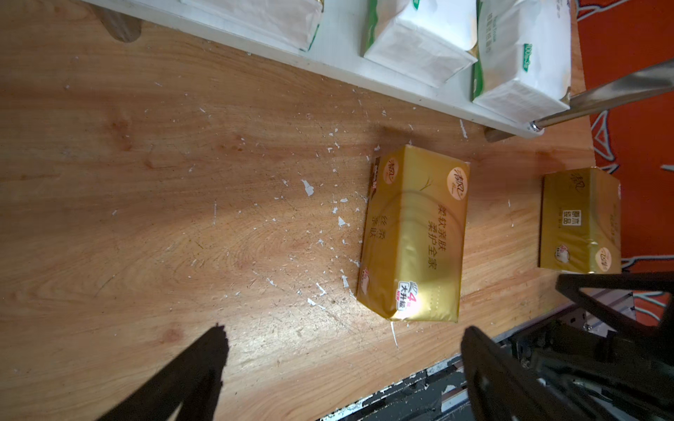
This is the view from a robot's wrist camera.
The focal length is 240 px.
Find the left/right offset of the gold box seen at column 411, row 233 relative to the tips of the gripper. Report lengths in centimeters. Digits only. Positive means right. +6.7
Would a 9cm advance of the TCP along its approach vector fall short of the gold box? Yes
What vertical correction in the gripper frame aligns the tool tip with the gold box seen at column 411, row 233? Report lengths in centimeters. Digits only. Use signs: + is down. +3.5
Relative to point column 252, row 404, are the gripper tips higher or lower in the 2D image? Higher
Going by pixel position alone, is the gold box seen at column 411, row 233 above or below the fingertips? Above
